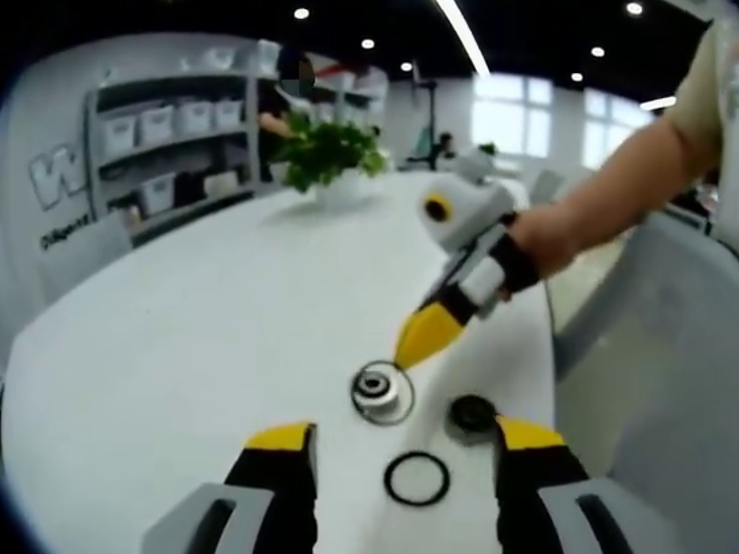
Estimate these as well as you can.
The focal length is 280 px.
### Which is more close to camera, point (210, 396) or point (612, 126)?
point (210, 396)

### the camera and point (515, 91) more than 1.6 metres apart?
yes

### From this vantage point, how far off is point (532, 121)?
3.79 metres

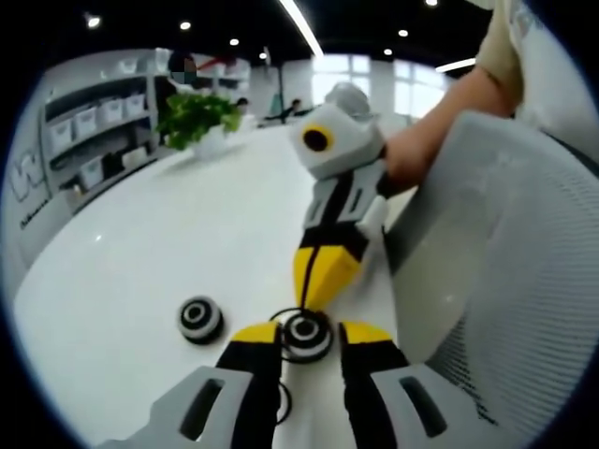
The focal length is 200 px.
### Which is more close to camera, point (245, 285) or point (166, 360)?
point (166, 360)

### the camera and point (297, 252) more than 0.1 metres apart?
yes

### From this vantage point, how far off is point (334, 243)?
0.14 metres

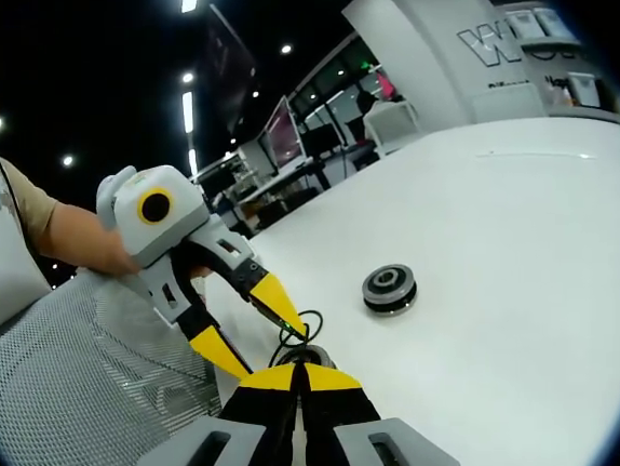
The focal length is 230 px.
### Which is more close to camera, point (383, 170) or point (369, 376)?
point (369, 376)

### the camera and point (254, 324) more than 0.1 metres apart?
yes

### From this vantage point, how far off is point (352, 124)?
3.01 metres

